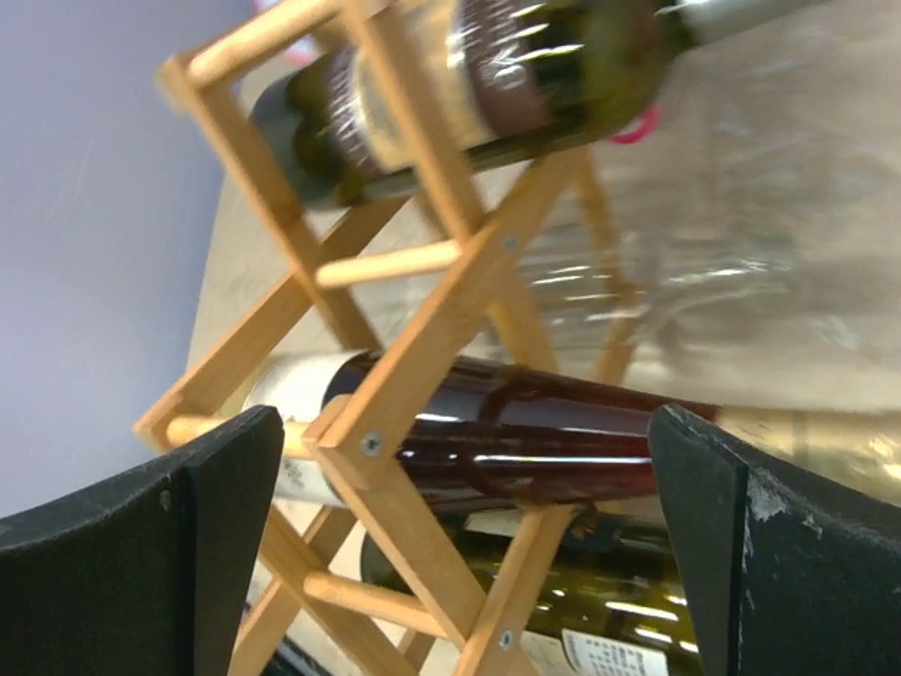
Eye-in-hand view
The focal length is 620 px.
Which way, right or left, must a person slide the white label seen at (635,662) in this image to put it in line with the gripper?
Answer: left
Vertically in the frame, which direction is the dark bottle seen at (524,436) from the olive-green wine bottle seen at (546,68): down or up?
Answer: down
Name the horizontal direction in the image that the dark bottle seen at (524,436) should be moved to align with the gripper.
Answer: left
If the gripper wants to line up with the olive-green wine bottle seen at (546,68), which way should it move laterally?
Answer: right
